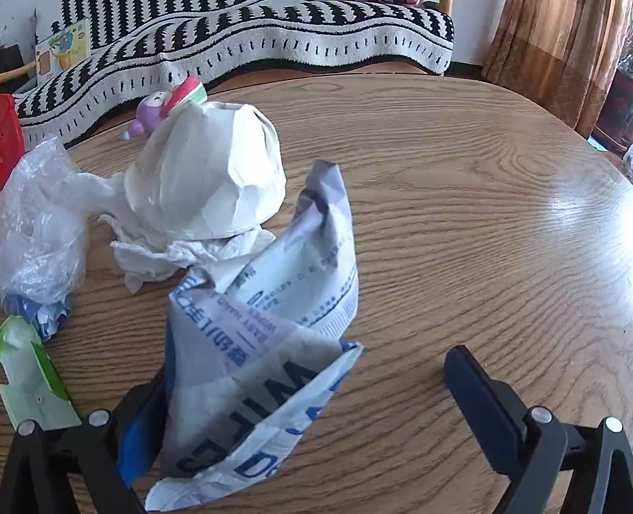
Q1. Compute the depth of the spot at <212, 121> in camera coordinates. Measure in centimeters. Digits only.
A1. 11.6

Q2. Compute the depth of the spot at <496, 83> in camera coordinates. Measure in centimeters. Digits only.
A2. 153.4

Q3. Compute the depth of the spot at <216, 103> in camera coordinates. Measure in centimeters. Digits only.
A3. 12.1

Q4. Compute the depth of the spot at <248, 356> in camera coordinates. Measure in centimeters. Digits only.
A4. 6.7

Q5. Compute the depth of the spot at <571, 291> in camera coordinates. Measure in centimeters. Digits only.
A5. 13.0

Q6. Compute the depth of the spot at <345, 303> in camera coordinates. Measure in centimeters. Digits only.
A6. 9.3

